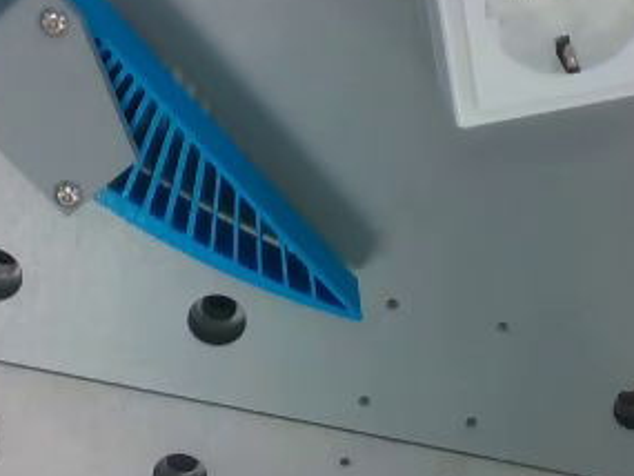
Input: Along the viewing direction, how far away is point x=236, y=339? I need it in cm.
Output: 42.8 centimeters.
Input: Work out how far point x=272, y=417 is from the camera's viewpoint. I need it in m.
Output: 0.441 meters.
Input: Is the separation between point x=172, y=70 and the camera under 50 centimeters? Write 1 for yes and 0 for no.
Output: 1
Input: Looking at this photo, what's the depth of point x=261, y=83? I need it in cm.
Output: 39.3 centimeters.
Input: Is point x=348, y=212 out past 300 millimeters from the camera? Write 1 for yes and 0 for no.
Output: 1
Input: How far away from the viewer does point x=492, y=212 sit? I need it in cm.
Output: 40.9 centimeters.
